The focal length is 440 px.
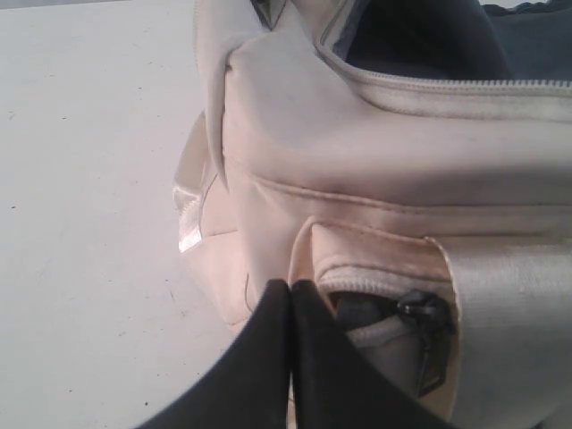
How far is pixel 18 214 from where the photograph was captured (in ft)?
1.001

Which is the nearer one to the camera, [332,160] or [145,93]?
[332,160]

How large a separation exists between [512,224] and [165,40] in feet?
1.658

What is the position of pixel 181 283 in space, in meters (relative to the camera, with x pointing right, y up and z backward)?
(-0.060, -0.052, -0.257)

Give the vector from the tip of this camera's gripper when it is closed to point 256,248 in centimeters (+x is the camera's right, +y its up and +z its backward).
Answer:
(-1.0, 1.6, -1.3)

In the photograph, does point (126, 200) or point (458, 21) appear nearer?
point (458, 21)

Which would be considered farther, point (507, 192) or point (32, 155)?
point (32, 155)

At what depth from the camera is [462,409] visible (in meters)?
0.107

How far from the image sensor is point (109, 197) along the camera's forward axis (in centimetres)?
31.6

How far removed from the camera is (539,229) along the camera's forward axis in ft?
0.376

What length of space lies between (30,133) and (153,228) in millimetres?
177

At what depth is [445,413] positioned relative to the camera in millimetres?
107

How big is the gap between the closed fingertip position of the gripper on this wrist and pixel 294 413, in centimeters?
2.7

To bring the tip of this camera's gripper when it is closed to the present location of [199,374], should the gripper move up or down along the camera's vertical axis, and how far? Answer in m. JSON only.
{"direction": "down", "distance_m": 0.056}

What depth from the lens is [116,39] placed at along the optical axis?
0.539 metres

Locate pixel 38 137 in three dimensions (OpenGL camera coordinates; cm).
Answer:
(-21.0, 4.9, -38.0)

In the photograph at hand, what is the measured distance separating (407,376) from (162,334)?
0.521 ft

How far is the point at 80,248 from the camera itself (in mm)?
280

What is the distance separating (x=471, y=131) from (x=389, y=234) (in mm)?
33

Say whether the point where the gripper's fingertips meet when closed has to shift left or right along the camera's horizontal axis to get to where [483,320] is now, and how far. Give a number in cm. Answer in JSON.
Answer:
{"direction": "right", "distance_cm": 4.3}

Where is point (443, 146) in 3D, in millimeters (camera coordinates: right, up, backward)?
(40, 12, -110)

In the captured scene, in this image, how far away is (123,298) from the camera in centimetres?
25.0

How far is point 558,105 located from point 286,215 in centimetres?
7.3

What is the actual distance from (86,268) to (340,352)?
22.7cm

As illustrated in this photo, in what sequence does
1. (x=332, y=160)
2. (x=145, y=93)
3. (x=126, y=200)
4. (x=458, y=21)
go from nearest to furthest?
1. (x=332, y=160)
2. (x=458, y=21)
3. (x=126, y=200)
4. (x=145, y=93)

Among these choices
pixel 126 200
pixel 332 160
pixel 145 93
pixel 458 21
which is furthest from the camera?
pixel 145 93

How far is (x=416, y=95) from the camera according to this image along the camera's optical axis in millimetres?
126
